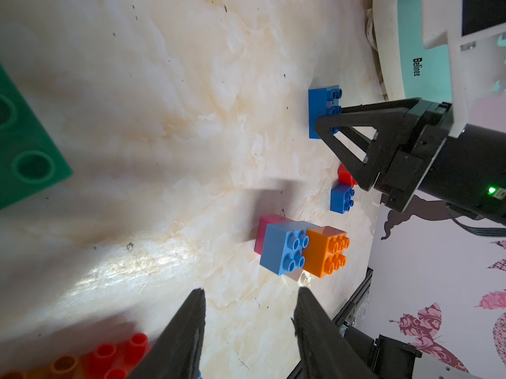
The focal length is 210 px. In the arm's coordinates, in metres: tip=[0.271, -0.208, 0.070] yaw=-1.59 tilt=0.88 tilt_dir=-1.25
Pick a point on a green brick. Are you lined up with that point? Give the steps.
Green brick: pixel (2, 158)
Where the gripper would land, going straight down: (179, 255)
Offset right in the image ≈ -0.063 m
Offset up in the image ≈ 0.063 m
Image right, in the arm's axes = (cos(yaw), sin(yaw)) = (cos(-1.59), sin(-1.59)) = (-0.019, -1.000)
Image up, in the arm's axes = (-sin(yaw), cos(yaw)) = (1.000, -0.019)
Move = offset right × image right + offset up × image up = -0.063 × (-0.019, -1.000) + 0.063 × (1.000, -0.019) = (0.064, 0.062) m
Target = tip + move = (0.271, -0.208) + (0.064, 0.062) = (0.335, -0.146) m
Distance to move = √(0.064² + 0.062²) = 0.089 m
Lined up (within 0.02 m)? 0.089 ≥ 0.02, so no
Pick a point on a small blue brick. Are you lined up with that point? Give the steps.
Small blue brick: pixel (342, 194)
Where the gripper would land, going straight down: (179, 255)
Offset right in the image ≈ 0.242 m
Offset up in the image ≈ -0.009 m (as if seen from straight overhead; perspective puts the point's pixel above the landing spot)
Image right, in the arm's axes = (cos(yaw), sin(yaw)) = (cos(-1.59), sin(-1.59)) = (-0.019, -1.000)
Image up, in the arm's axes = (-sin(yaw), cos(yaw)) = (1.000, -0.019)
Move = offset right × image right + offset up × image up = 0.242 × (-0.019, -1.000) + (-0.009) × (1.000, -0.019) = (-0.014, -0.242) m
Target = tip + move = (0.271, -0.208) + (-0.014, -0.242) = (0.257, -0.450) m
Distance to move = √((-0.014)² + (-0.242)²) = 0.242 m
Lined up (within 0.02 m)? 0.242 ≥ 0.02, so no
